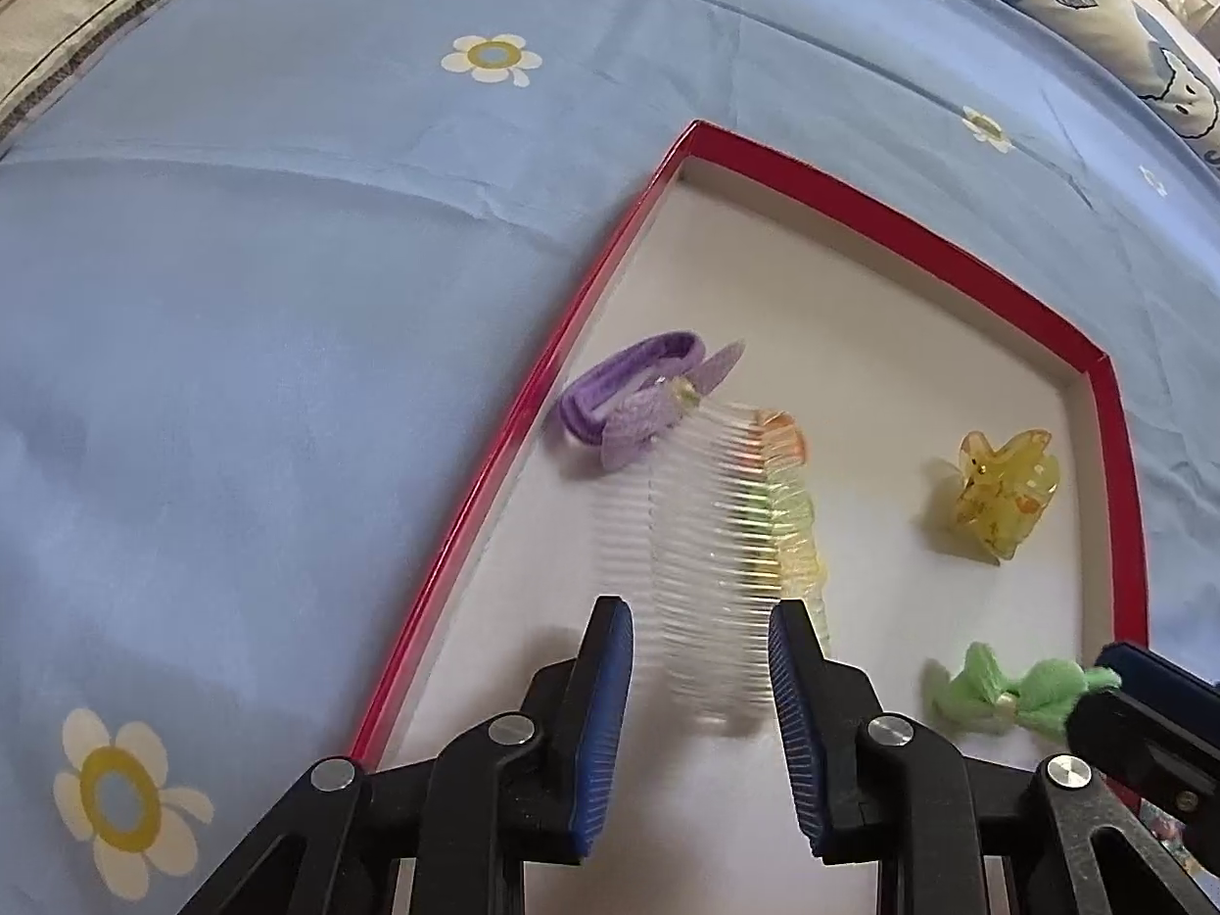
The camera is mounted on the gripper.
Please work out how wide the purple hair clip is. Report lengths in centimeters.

2.3cm, roughly.

